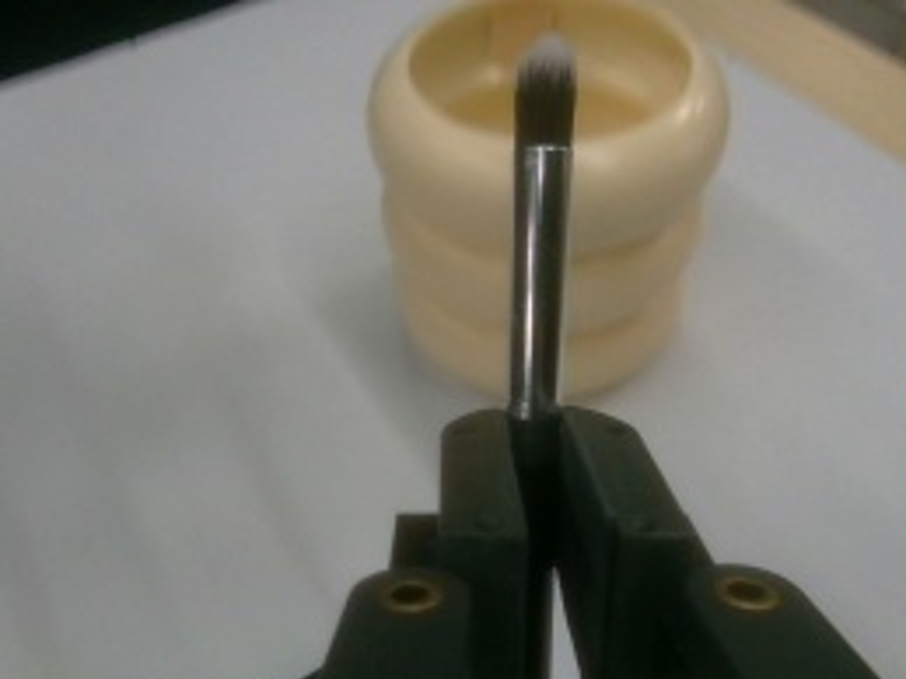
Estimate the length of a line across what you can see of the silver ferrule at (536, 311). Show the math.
True size ~ 3.0 cm
Opposite edges: (533, 418), (543, 149)
Apparent size = sqrt((543 - 533)**2 + (418 - 149)**2) = 269 px
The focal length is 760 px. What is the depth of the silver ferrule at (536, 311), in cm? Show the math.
Distance = focal length * true size / apparent size = 760 * 3.0 / 269 = 8.5 cm
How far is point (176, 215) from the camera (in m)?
0.33
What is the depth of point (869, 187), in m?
0.32
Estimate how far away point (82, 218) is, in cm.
32.7
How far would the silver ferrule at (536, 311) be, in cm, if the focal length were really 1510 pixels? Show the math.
Distance = focal length * true size / apparent size = 1510 * 3.0 / 269 = 16.8 cm
